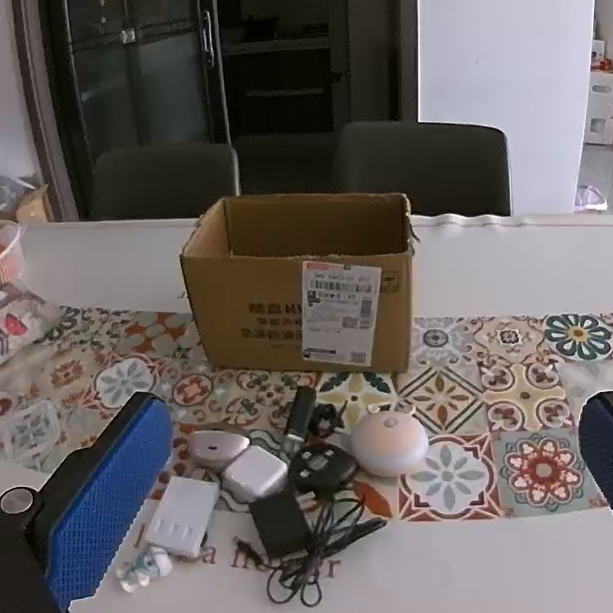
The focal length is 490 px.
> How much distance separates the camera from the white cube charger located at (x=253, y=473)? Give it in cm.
It's roughly 39.0 cm from the lens.
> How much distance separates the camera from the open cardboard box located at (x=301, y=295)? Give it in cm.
It's roughly 48.5 cm from the lens.
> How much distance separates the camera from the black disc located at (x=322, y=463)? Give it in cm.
It's roughly 40.2 cm from the lens.
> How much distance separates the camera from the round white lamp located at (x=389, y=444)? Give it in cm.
It's roughly 41.4 cm from the lens.
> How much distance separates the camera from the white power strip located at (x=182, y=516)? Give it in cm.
It's roughly 35.7 cm from the lens.
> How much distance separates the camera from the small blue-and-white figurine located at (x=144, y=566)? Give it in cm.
It's roughly 30.4 cm from the lens.
